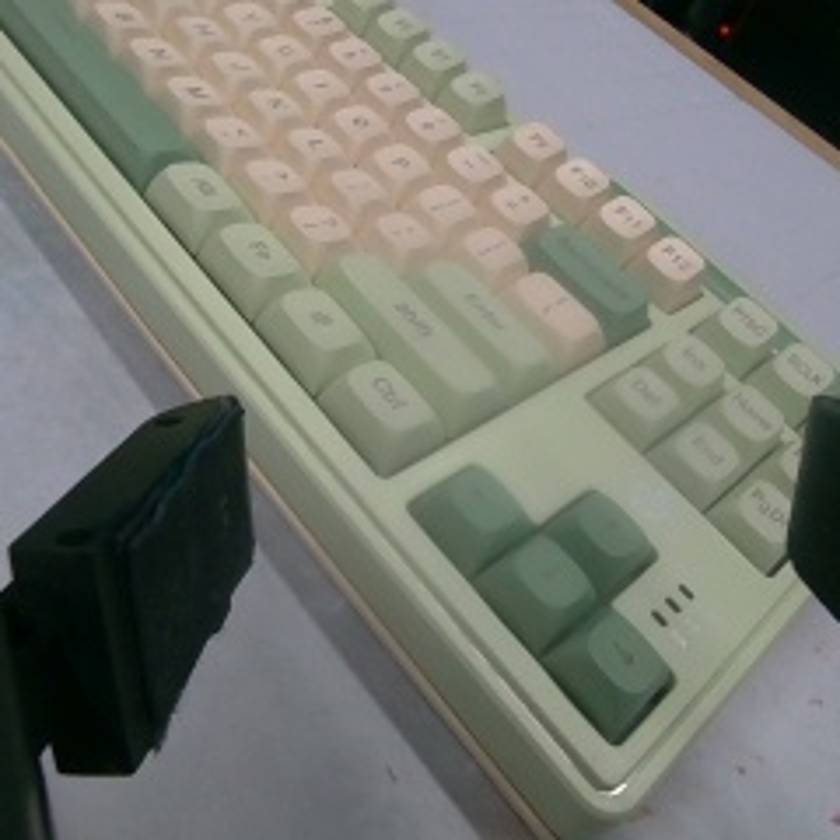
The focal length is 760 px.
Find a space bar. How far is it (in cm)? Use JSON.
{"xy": [134, 131], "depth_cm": 18.3}
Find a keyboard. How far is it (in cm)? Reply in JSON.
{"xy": [526, 393], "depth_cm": 17.5}
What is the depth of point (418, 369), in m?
0.164
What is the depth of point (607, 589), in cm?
14.8
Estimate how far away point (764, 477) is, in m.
0.179
